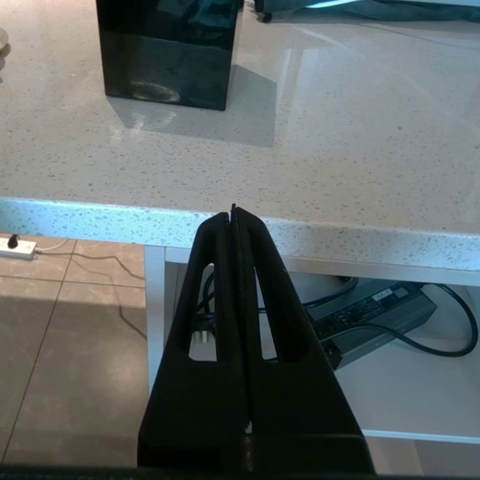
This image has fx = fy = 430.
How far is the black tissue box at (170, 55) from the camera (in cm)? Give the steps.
Real size: about 12.2 cm
Edge pixels: (101, 55), (232, 55)
Size in the image = 232 - 101 = 131 px
Distance from the camera = focal length * real size / size in the image = 430 * 12.2 / 131 = 40.0 cm
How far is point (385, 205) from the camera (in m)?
0.324
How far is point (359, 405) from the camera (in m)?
0.556
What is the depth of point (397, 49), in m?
0.542
